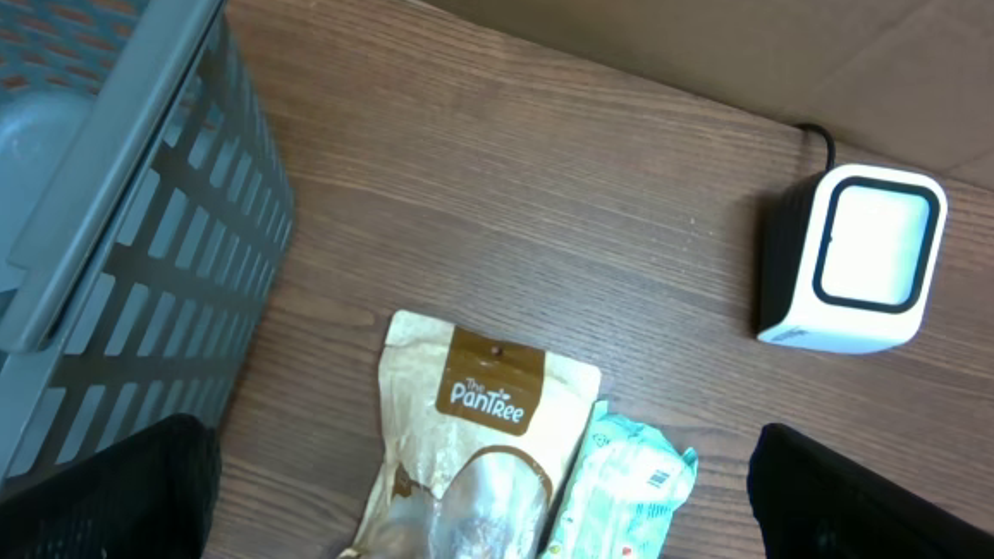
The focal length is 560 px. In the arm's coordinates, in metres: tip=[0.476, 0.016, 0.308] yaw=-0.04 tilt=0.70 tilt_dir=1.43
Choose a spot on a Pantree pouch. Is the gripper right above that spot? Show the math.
Pantree pouch: pixel (487, 398)
Where the gripper would land: (440, 404)
Offset right in the image ≈ 0.031 m
Offset up in the image ≈ 0.004 m
Image right, in the arm's axes = (cos(yaw), sin(yaw)) = (cos(-0.04), sin(-0.04)) = (0.999, -0.040)
Image up, in the arm's axes = (-sin(yaw), cos(yaw)) = (0.040, 0.999)
Move = offset right × image right + offset up × image up = 0.031 × (0.999, -0.040) + 0.004 × (0.040, 0.999) = (0.031, 0.003) m
Target = tip + move = (0.476, 0.016) + (0.031, 0.003) = (0.507, 0.019) m
Length of the move = √(0.031² + 0.003²) = 0.031 m
Lined up (within 0.02 m)? 0.031 ≥ 0.02, so no
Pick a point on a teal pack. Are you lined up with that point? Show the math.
Teal pack: pixel (633, 479)
Where the gripper would land: (440, 404)
Offset right in the image ≈ 0.131 m
Offset up in the image ≈ -0.048 m
Image right, in the arm's axes = (cos(yaw), sin(yaw)) = (cos(-0.04), sin(-0.04)) = (0.999, -0.040)
Image up, in the arm's axes = (-sin(yaw), cos(yaw)) = (0.040, 0.999)
Move = offset right × image right + offset up × image up = 0.131 × (0.999, -0.040) + (-0.048) × (0.040, 0.999) = (0.129, -0.053) m
Target = tip + move = (0.476, 0.016) + (0.129, -0.053) = (0.605, -0.037) m
Length of the move = √(0.129² + (-0.053)²) = 0.139 m
Lined up (within 0.02 m)? 0.139 ≥ 0.02, so no
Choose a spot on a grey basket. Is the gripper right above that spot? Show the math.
Grey basket: pixel (109, 190)
Where the gripper would land: (440, 404)
Offset right in the image ≈ -0.094 m
Offset up in the image ≈ 0.059 m
Image right, in the arm's axes = (cos(yaw), sin(yaw)) = (cos(-0.04), sin(-0.04)) = (0.999, -0.040)
Image up, in the arm's axes = (-sin(yaw), cos(yaw)) = (0.040, 0.999)
Move = offset right × image right + offset up × image up = -0.094 × (0.999, -0.040) + 0.059 × (0.040, 0.999) = (-0.092, 0.063) m
Target = tip + move = (0.476, 0.016) + (-0.092, 0.063) = (0.384, 0.079) m
Length of the move = √((-0.092)² + 0.063²) = 0.112 m
Lined up (within 0.02 m)? 0.112 ≥ 0.02, so no
